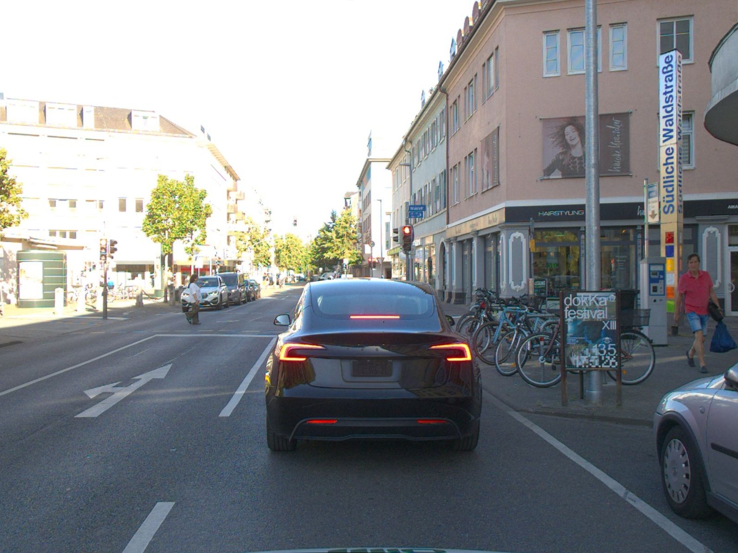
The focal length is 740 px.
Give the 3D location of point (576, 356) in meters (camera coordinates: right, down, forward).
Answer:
(2.39, 0.88, 8.64)

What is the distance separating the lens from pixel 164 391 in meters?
9.68

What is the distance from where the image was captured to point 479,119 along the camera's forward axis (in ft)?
105

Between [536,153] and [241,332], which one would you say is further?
[536,153]

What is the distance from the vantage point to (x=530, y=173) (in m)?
27.3

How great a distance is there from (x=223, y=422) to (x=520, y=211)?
21.2m

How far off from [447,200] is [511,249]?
13.1 meters

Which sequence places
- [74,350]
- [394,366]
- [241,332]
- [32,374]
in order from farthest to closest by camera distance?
1. [241,332]
2. [74,350]
3. [32,374]
4. [394,366]

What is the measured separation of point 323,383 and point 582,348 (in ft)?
13.2

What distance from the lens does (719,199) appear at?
25.4 m

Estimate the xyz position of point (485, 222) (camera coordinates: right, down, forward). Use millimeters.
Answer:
(4771, -2111, 30852)

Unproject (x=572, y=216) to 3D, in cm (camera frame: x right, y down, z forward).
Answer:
(727, -206, 2682)

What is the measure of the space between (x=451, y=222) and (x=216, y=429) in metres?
32.6

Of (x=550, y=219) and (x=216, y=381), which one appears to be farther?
(x=550, y=219)

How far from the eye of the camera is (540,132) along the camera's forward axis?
2724cm

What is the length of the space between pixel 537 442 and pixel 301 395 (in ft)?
7.84

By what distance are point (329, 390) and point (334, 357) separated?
0.96 ft

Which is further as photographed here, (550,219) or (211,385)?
(550,219)

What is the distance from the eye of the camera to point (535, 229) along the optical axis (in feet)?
90.3

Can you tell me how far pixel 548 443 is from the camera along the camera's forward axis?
681 centimetres

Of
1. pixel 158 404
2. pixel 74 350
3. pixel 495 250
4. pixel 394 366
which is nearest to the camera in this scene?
pixel 394 366

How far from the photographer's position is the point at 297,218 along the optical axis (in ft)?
212

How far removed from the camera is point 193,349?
15.5 m
